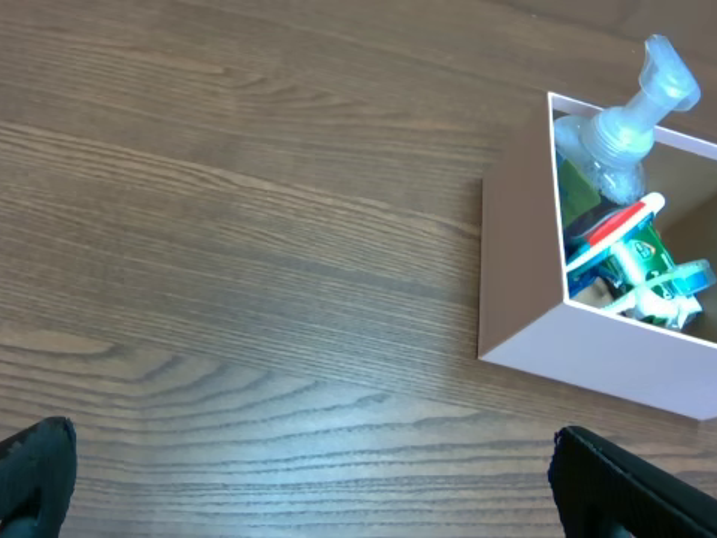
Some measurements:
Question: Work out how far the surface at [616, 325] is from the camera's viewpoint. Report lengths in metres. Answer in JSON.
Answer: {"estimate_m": 0.290}

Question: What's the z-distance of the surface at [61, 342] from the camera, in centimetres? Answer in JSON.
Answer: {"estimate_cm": 28.9}

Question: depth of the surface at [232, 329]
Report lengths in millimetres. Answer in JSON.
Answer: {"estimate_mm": 325}

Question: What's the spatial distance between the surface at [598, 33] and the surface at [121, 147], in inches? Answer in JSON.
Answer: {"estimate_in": 24.0}

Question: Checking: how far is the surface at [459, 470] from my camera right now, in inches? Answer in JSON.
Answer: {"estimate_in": 12.6}

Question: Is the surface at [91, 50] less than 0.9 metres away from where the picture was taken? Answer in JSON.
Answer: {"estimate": true}

